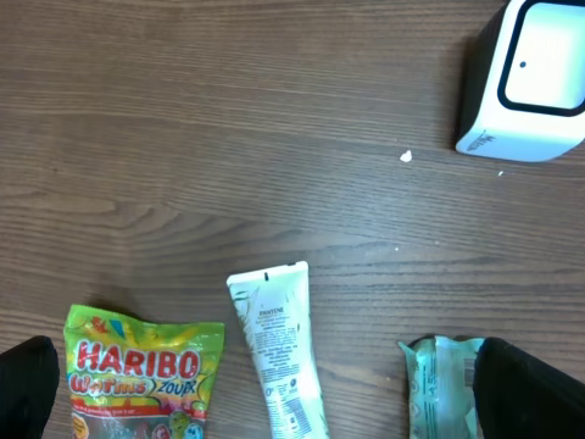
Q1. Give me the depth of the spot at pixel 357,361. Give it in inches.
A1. 14.8in

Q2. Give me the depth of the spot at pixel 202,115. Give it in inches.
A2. 15.5in

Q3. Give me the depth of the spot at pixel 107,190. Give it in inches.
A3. 15.2in

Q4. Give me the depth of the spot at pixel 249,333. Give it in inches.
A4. 13.8in

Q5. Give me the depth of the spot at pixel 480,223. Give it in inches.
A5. 15.3in

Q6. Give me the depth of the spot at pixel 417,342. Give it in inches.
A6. 14.9in

